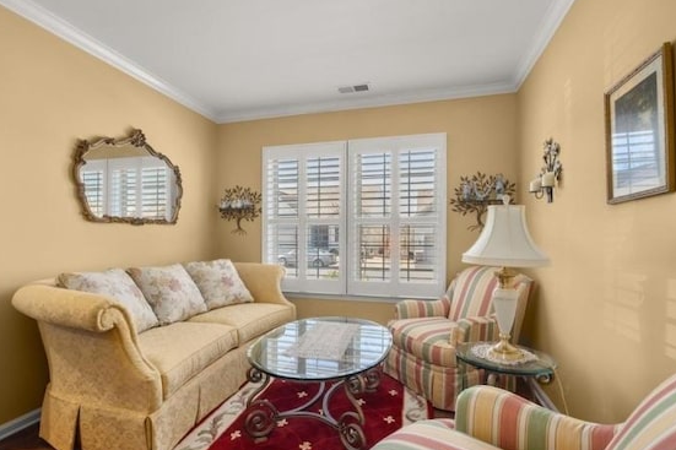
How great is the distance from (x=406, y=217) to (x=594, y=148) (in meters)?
1.88

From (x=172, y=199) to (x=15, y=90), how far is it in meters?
1.54

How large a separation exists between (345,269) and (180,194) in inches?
73.9

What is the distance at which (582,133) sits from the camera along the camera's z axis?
6.92 feet

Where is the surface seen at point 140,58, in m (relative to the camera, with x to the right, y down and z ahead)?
(-1.64, -1.37, 2.93)

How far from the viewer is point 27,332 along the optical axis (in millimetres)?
2167

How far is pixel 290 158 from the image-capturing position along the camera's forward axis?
402cm

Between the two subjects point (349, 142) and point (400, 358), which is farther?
point (349, 142)

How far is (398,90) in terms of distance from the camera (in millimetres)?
3632

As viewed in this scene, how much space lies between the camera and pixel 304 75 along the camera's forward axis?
3.26 meters

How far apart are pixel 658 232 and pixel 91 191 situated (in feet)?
10.9

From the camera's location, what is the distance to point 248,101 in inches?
152

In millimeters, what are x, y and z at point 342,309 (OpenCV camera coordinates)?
(44, 912, 3839)

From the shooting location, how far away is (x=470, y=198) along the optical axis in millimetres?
3532

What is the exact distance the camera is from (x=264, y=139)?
4123mm

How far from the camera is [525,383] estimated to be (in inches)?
113

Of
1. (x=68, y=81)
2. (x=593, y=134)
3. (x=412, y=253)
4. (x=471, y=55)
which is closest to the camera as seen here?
(x=593, y=134)

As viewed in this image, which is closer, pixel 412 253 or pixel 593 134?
pixel 593 134

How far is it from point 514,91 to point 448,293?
2.00 metres

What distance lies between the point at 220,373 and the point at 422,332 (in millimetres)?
1481

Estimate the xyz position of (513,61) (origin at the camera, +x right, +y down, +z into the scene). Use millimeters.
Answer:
(1452, -1356, 3135)

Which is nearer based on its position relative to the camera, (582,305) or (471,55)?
(582,305)

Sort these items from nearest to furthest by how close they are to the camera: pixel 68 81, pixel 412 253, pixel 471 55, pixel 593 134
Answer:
pixel 593 134 → pixel 68 81 → pixel 471 55 → pixel 412 253
